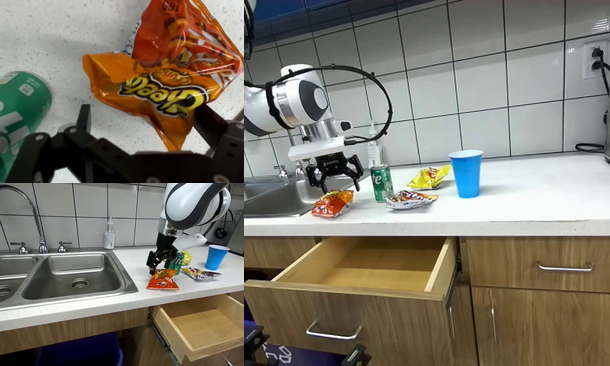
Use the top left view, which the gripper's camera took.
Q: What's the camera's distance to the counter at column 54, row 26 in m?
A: 0.166
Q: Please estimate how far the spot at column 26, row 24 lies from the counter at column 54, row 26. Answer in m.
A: 0.026
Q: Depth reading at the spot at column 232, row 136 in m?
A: 0.102
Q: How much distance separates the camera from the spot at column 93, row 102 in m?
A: 0.204
